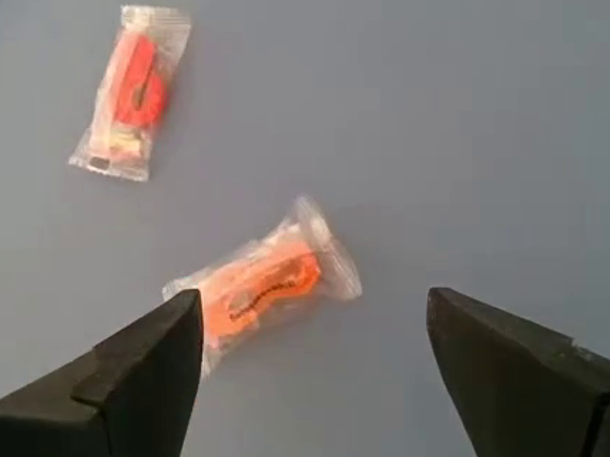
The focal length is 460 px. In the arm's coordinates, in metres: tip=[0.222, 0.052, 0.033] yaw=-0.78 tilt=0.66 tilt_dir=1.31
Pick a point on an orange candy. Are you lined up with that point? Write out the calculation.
Orange candy: pixel (260, 284)
Spot straight below the gripper: (350, 320)
Gap right in the image ≈ -0.027 m
Gap up in the image ≈ 0.011 m
Image right, in the arm's axes = (cos(yaw), sin(yaw)) = (cos(-0.78), sin(-0.78)) = (0.711, -0.703)
Image up, in the arm's axes = (-sin(yaw), cos(yaw)) = (0.703, 0.711)
Move = gap right * image right + gap up * image up = -0.027 * (0.711, -0.703) + 0.011 * (0.703, 0.711) = (-0.011, 0.027) m
Goal = tip + move = (0.222, 0.052) + (-0.011, 0.027) = (0.211, 0.079) m
Length of the move = sqrt((-0.011)^2 + 0.027^2) = 0.029 m
Lined up (within 0.02 m)? 0.029 >= 0.02, so no
